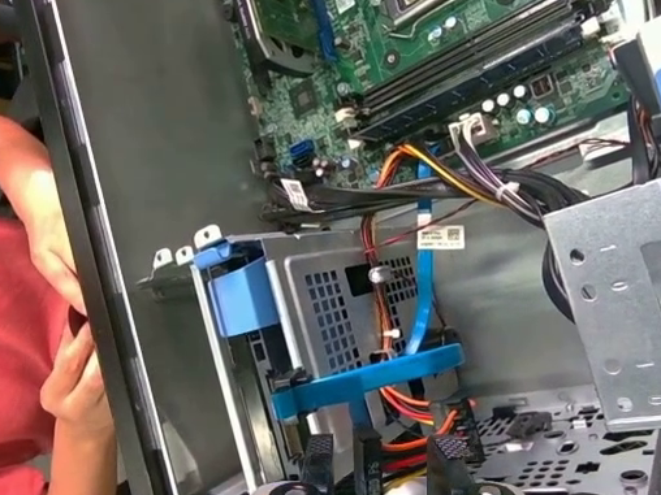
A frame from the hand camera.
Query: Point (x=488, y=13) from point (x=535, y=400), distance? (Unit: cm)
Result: Estimated: 22.5 cm.
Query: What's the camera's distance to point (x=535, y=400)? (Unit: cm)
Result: I'd estimate 29.9 cm.
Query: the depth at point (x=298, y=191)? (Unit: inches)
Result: It's roughly 11.2 in from the lens.
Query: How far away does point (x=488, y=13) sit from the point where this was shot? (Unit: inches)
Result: 11.3 in from the camera.
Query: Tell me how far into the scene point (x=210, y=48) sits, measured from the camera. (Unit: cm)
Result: The depth is 38.0 cm.
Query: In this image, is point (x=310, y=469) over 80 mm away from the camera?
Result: Yes.
